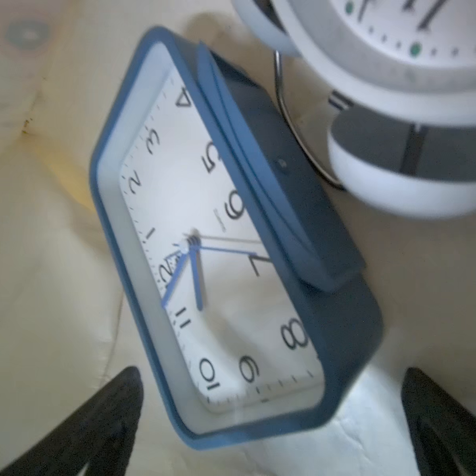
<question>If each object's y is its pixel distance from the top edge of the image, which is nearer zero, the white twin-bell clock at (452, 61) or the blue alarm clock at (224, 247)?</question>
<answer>the white twin-bell clock</answer>
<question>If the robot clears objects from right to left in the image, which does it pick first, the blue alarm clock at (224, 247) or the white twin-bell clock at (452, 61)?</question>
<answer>the white twin-bell clock</answer>
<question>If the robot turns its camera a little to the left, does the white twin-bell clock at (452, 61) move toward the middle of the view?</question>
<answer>no</answer>
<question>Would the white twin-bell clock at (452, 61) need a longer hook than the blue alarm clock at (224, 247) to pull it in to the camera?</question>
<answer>no</answer>
